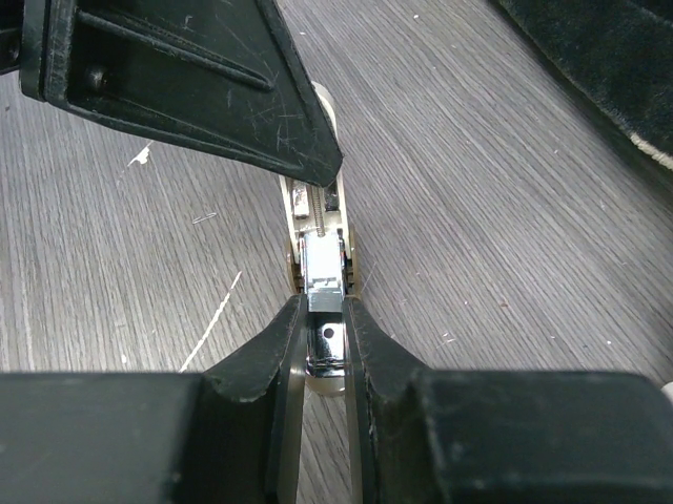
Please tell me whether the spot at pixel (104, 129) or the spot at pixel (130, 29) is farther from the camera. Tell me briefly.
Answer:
the spot at pixel (104, 129)
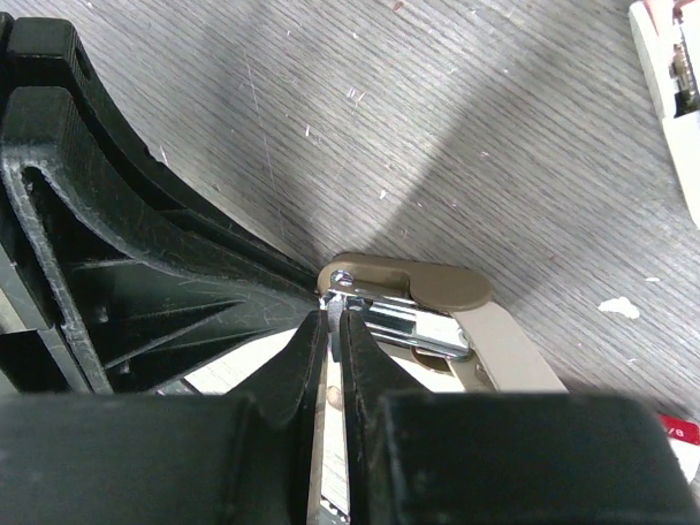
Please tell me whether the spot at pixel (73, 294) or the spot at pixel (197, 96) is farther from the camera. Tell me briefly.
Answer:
the spot at pixel (197, 96)
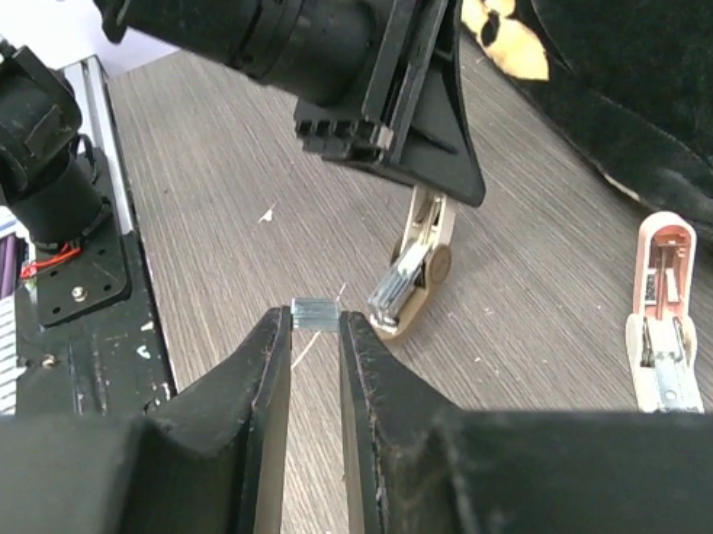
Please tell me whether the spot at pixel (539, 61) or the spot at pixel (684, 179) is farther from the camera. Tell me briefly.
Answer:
the spot at pixel (539, 61)
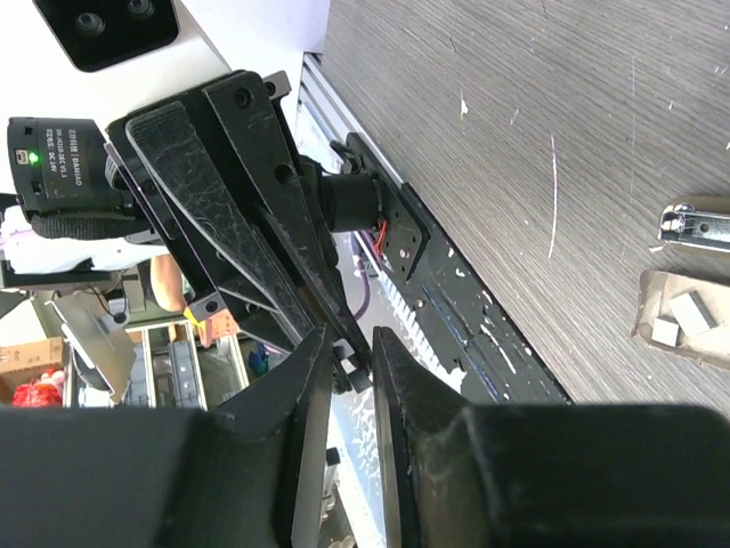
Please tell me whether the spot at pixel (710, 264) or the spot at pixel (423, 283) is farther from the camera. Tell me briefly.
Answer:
the spot at pixel (423, 283)
